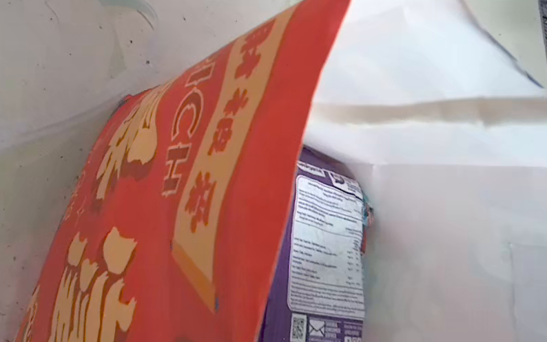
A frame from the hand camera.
Which sits closer to the camera, the spot at [209, 203] or the spot at [164, 168], in this frame? Answer: spot at [209, 203]
Which sits closer to the camera, the spot at [67, 5] or the spot at [457, 32], in this frame? Answer: spot at [457, 32]
Which sits closer to the camera, the spot at [109, 152] or the spot at [112, 61], in this frame? Answer: spot at [109, 152]
What depth does the camera see the spot at [95, 332] at? Give it in m. Just the number. Answer: 0.150
Between the spot at [95, 332] and the spot at [457, 32], what's the distance? Give it in m. Just the number. Answer: 0.142
Measure the straight-line distance from the spot at [67, 5] to the spot at [164, 168]. Give it in m. Just the number. Answer: 0.237
Calculate the distance from the spot at [112, 61] to the spot at [109, 152]. Give it in m. Just the number. Answer: 0.149
